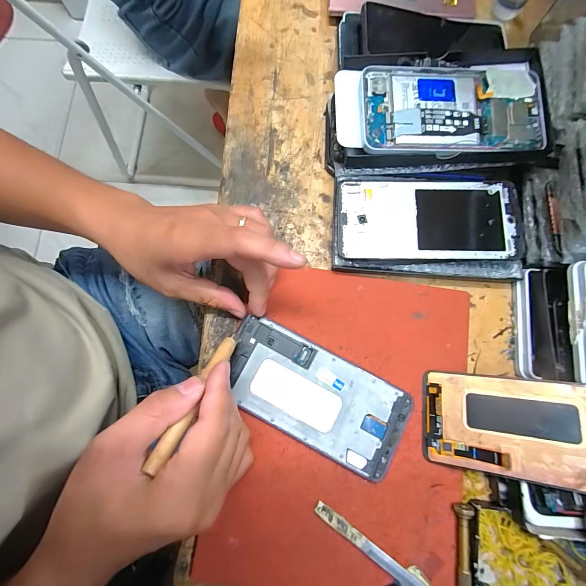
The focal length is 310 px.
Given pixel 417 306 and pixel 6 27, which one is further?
pixel 6 27

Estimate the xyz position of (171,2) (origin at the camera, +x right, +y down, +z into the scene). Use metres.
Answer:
(-0.220, -0.526, 0.556)

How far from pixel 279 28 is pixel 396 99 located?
181mm

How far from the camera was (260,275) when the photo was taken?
0.23 metres

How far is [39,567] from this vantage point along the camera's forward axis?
0.17 m

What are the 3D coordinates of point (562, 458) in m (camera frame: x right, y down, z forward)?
(0.183, 0.113, 0.209)

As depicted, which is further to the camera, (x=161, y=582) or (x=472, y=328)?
(x=161, y=582)

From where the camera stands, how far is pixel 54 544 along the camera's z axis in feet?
0.55

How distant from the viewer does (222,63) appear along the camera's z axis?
622 mm

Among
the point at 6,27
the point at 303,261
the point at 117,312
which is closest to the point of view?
the point at 303,261

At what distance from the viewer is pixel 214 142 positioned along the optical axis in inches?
45.22

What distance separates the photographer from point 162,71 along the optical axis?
2.171 feet

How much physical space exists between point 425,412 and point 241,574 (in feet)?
0.61

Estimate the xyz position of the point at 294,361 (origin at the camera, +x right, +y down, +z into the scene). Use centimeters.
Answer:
(0.1, 5.7, 25.6)

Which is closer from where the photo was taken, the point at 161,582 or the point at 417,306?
the point at 417,306

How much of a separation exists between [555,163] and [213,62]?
0.63 metres

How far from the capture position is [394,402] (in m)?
0.25

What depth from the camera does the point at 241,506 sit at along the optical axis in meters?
0.23

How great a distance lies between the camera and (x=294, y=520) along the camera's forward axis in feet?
0.77

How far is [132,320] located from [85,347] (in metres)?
0.06

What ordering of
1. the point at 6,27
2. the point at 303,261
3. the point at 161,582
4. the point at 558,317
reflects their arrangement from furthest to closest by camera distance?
the point at 6,27 → the point at 161,582 → the point at 558,317 → the point at 303,261

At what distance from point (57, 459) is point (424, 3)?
21.83 inches

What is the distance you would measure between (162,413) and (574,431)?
27.3 cm
